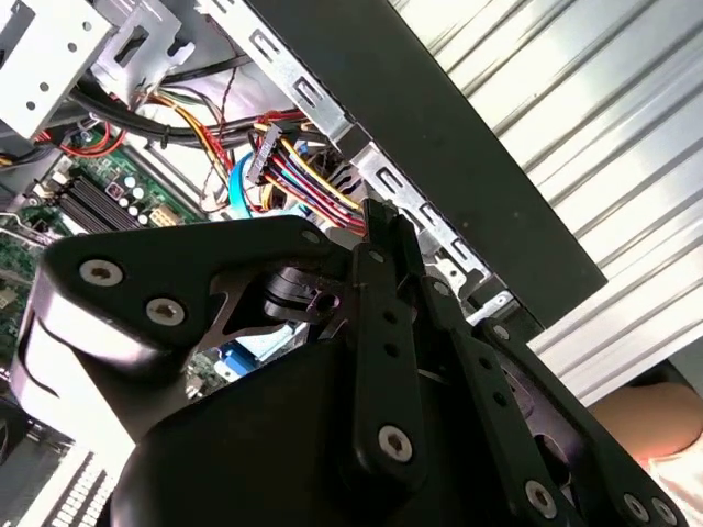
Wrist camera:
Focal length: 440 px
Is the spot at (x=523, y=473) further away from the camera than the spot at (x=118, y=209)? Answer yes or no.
No
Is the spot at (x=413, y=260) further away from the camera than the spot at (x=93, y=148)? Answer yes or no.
No
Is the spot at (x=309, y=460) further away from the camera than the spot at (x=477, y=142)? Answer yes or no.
No
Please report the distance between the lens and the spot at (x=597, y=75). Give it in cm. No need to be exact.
32 centimetres
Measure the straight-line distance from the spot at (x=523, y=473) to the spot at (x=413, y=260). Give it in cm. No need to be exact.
8 centimetres
